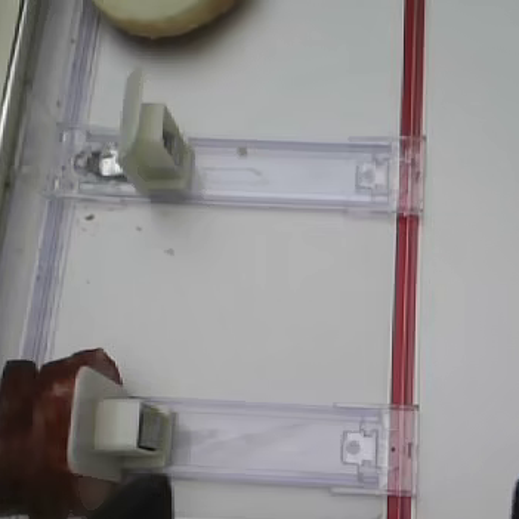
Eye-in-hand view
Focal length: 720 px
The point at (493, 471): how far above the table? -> It's 0.0 cm up.
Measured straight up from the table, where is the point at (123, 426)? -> Its height is 4.4 cm.
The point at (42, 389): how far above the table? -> It's 5.6 cm up.
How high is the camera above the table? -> It's 30.9 cm up.
